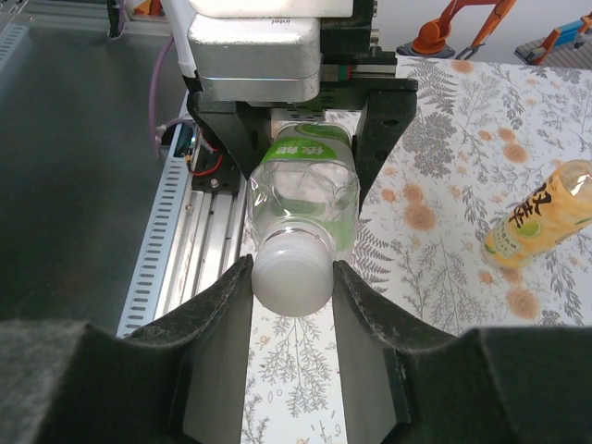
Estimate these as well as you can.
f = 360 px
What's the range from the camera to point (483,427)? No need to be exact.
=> That's 4 cm.
